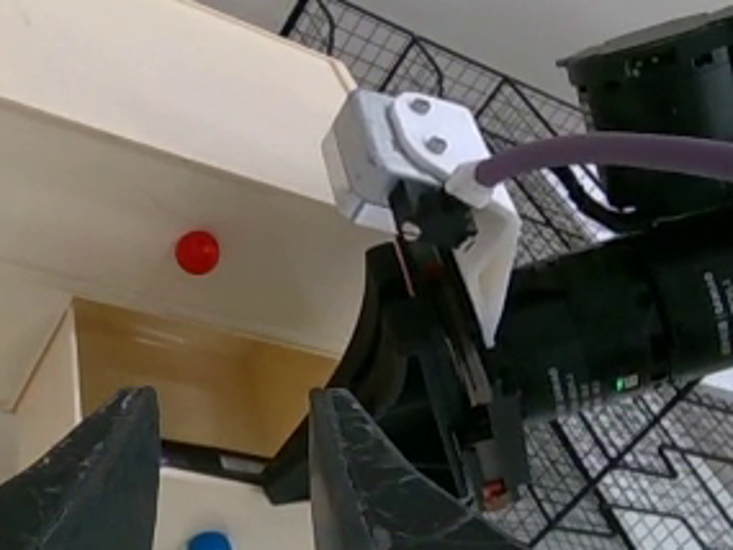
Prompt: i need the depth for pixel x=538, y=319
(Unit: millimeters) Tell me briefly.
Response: Looking through the camera, pixel x=538, y=319 is about 339 mm away.

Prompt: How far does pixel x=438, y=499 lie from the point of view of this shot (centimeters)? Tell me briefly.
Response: The camera is separated from pixel x=438, y=499 by 9.9 cm.

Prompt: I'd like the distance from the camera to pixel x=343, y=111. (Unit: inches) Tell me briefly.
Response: Measured from the camera, pixel x=343, y=111 is 12.5 in away.

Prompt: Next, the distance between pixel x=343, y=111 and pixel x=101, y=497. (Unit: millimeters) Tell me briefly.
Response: Going straight from pixel x=343, y=111 to pixel x=101, y=497 covers 227 mm.

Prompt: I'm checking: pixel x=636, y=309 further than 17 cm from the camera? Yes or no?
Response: Yes

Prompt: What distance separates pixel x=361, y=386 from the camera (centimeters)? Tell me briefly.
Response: Along the camera's viewing axis, pixel x=361, y=386 is 36.4 cm out.

